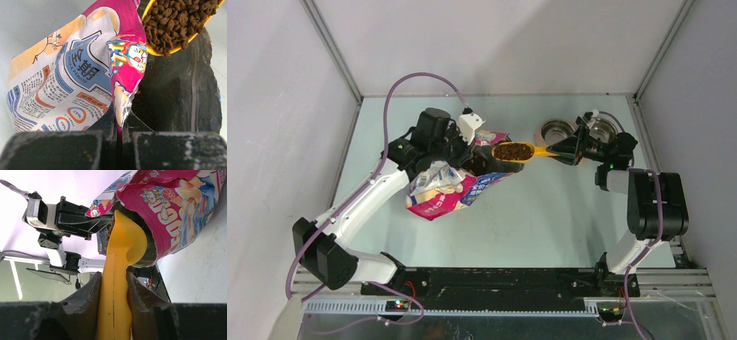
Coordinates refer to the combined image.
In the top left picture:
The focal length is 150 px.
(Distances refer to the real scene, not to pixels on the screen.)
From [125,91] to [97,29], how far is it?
0.09m

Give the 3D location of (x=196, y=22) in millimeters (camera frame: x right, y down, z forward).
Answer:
(80, -60, 141)

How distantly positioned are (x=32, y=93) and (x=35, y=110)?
2.3 centimetres

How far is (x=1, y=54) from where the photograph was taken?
41.6 centimetres

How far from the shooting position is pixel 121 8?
0.14m

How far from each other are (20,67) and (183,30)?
0.22m

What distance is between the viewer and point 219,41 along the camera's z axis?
35.1 centimetres

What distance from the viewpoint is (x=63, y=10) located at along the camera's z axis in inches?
15.84

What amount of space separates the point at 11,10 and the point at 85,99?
1.365ft

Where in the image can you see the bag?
[145,106]

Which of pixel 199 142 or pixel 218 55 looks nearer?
pixel 199 142

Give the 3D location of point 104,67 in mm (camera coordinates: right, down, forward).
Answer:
(-7, -15, 129)

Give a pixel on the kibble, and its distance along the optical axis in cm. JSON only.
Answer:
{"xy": [177, 19], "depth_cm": 14.2}

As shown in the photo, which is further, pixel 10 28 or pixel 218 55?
pixel 10 28

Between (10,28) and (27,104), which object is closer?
(27,104)

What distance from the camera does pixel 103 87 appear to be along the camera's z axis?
5.56 inches

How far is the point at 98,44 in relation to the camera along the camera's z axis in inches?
4.93

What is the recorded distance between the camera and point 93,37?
154 millimetres

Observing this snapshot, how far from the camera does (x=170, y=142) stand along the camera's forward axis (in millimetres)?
32
